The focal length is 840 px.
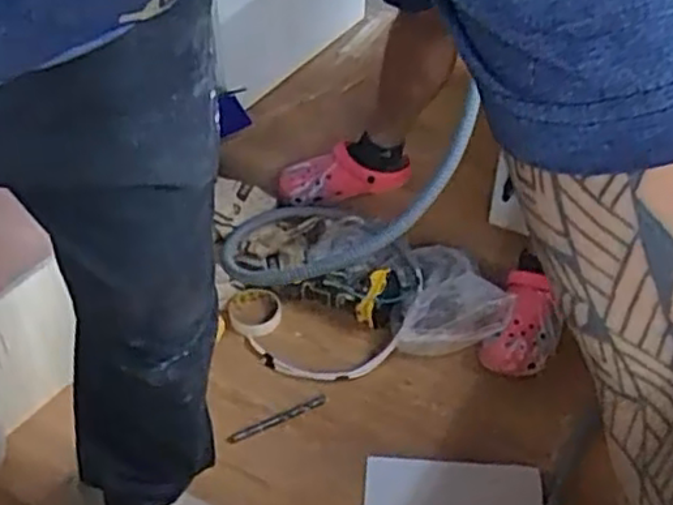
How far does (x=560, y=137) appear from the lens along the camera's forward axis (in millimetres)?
225

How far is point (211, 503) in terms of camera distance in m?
1.110

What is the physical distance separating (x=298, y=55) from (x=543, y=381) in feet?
3.345

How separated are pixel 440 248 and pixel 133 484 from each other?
2.234ft

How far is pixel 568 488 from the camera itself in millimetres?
1108

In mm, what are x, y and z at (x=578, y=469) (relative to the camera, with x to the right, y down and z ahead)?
(326, 292, 1116)

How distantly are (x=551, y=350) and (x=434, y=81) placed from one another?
1.528 ft

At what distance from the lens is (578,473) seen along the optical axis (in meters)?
1.115

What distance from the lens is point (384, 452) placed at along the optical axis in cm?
119.0

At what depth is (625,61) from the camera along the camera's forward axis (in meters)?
0.208

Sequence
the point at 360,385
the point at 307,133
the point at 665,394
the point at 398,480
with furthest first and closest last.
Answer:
1. the point at 307,133
2. the point at 360,385
3. the point at 398,480
4. the point at 665,394

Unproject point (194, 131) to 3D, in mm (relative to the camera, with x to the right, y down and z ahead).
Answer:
(-111, -96, 666)

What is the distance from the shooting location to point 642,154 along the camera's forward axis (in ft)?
0.701

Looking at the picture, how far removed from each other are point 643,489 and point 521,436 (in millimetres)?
970

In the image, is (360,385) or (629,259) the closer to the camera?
(629,259)

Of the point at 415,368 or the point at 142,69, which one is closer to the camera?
the point at 142,69

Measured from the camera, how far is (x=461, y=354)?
1.314 meters

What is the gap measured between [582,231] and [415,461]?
98.4 cm

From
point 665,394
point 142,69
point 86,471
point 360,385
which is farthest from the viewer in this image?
point 360,385

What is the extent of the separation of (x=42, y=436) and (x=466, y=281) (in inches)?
26.20

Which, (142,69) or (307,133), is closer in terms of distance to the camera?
(142,69)

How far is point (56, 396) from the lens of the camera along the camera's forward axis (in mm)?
1237

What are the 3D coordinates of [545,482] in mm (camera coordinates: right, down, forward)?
(283, 311, 1121)
